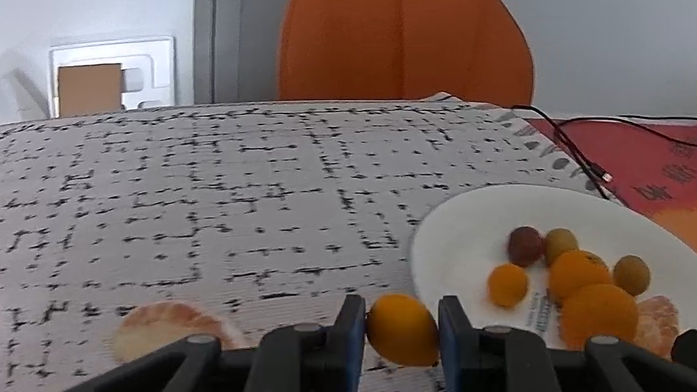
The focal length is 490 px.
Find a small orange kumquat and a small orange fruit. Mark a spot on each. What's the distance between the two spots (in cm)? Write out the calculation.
Small orange kumquat: pixel (402, 331), depth: about 13.1 cm
Small orange fruit: pixel (509, 287), depth: about 26.7 cm
Gap across the image: about 6.0 cm
Depth gap = 26.7 - 13.1 = 13.6 cm
Total distance = sqrt(gap across the image^2 + depth gap^2) = sqrt(6.0^2 + 13.6^2) = 14.9 cm
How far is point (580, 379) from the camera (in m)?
0.092
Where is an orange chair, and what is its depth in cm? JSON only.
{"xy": [402, 29], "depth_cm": 81.8}
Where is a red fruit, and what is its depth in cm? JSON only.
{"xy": [524, 243], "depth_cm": 30.5}
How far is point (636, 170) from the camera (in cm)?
52.0
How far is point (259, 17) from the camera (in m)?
1.544
